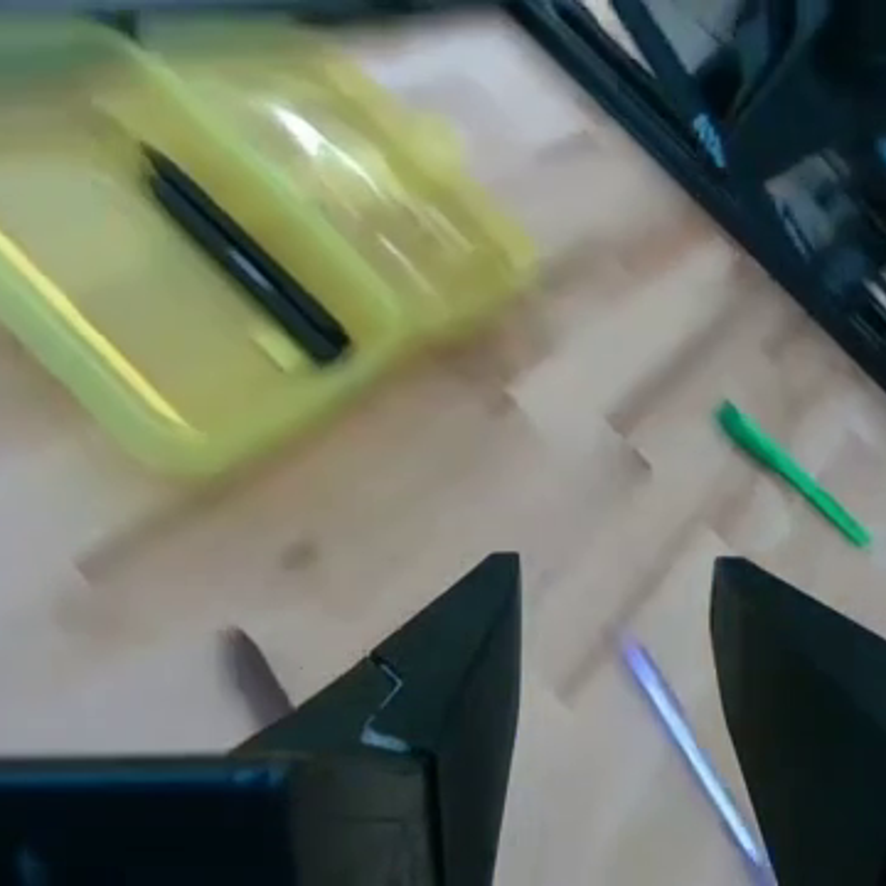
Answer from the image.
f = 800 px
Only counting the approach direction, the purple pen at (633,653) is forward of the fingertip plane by 9.1 inches.
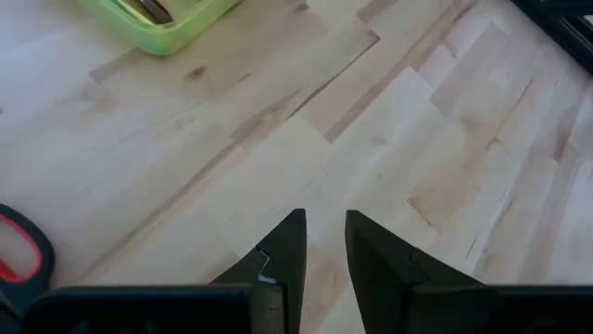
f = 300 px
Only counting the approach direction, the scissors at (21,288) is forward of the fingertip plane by 1.6 inches.
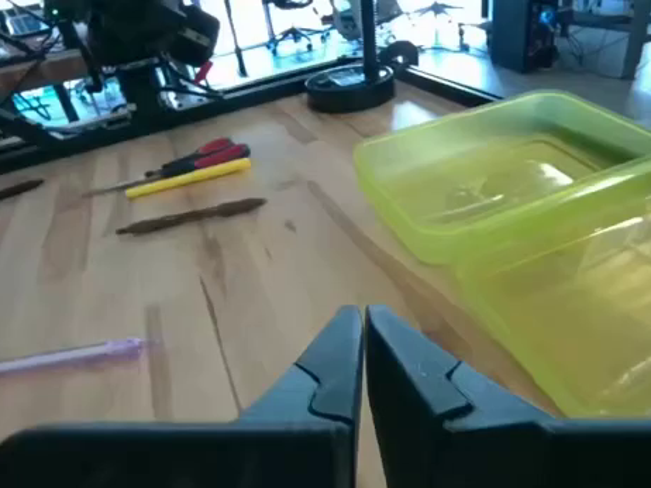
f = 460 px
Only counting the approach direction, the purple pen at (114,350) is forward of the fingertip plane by 6.1 inches.
